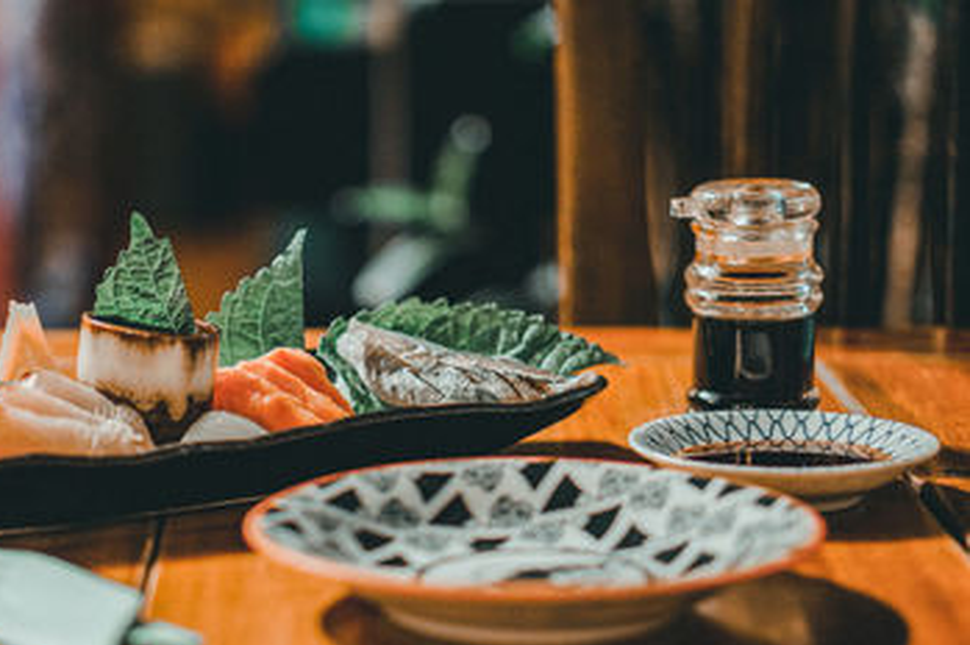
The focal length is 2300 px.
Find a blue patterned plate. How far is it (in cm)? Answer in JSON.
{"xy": [532, 546], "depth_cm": 73.4}
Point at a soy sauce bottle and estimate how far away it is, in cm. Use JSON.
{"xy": [751, 290], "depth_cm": 90.3}
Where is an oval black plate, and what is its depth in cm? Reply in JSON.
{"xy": [154, 476], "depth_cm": 79.2}
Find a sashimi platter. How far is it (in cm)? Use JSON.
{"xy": [143, 407], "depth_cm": 83.4}
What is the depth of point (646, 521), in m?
0.734
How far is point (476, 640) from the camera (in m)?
0.662
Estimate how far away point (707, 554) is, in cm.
70.2
